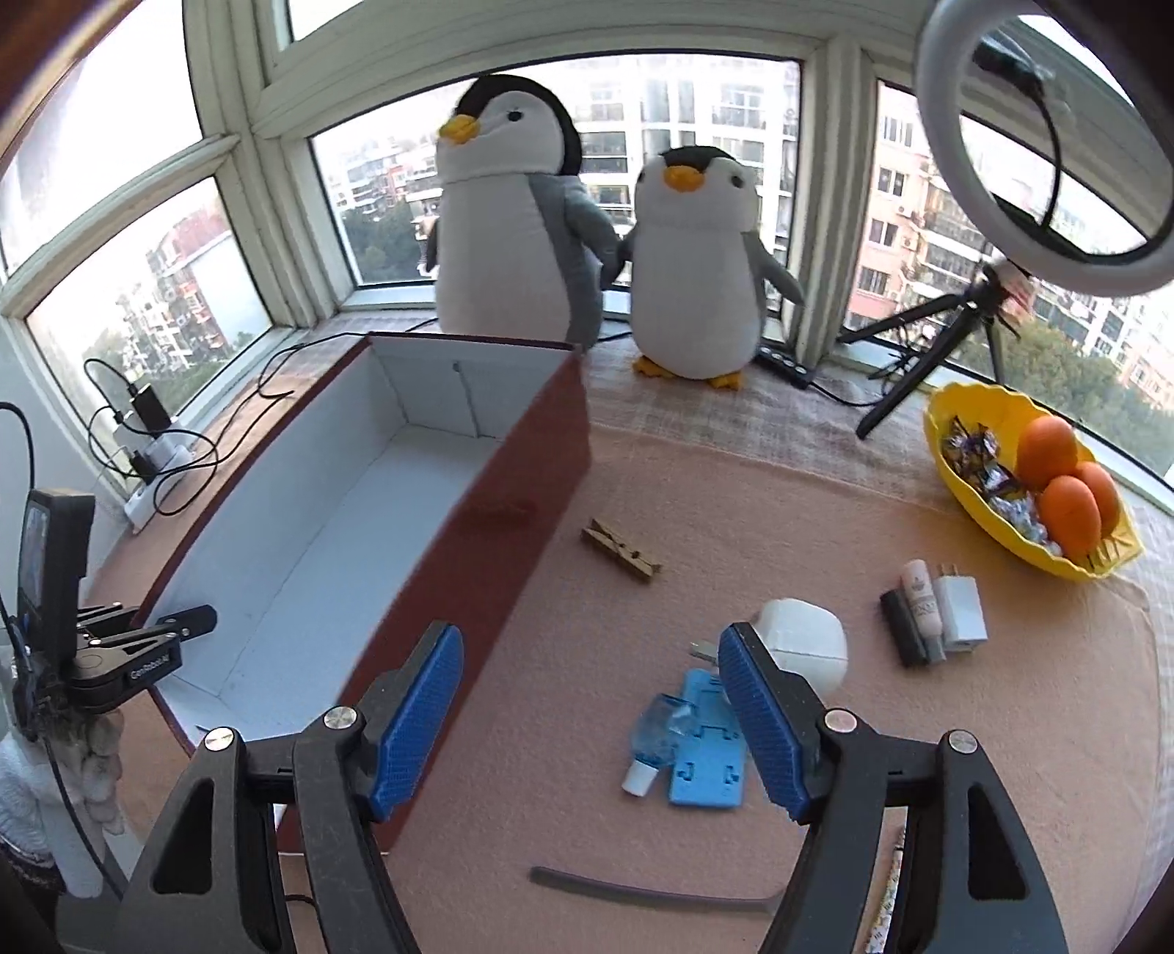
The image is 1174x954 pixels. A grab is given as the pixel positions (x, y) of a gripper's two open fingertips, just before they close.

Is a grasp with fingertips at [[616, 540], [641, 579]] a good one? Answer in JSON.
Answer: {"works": false, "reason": "too_narrow"}

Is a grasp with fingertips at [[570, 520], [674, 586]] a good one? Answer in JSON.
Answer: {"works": false, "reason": "blocked"}

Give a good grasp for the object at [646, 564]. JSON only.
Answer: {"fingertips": [[600, 589], [641, 522]]}

